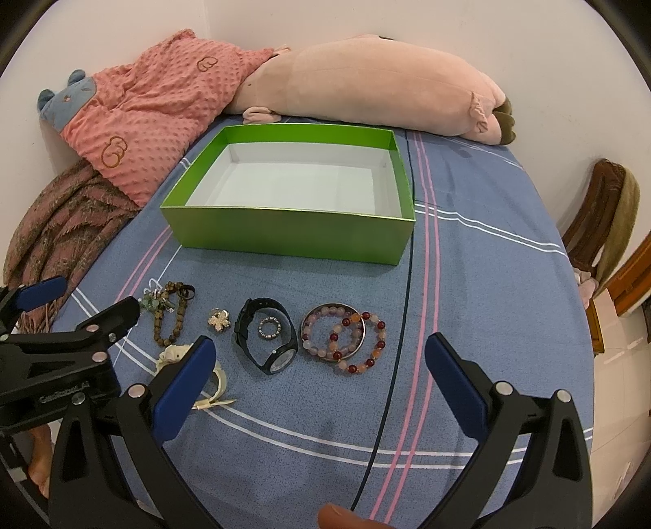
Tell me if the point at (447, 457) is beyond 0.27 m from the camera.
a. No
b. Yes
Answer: a
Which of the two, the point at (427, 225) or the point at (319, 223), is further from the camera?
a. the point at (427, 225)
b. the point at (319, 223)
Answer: a
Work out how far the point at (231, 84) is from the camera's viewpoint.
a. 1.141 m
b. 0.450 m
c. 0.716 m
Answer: b
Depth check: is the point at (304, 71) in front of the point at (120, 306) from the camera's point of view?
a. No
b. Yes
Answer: a
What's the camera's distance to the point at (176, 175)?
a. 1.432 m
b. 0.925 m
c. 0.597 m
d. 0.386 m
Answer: d
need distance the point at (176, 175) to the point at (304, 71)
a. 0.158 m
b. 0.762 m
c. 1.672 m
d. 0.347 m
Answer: d
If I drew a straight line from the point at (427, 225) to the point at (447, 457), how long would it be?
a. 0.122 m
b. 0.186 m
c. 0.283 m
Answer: c
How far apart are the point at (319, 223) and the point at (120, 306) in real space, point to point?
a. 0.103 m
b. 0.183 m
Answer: b
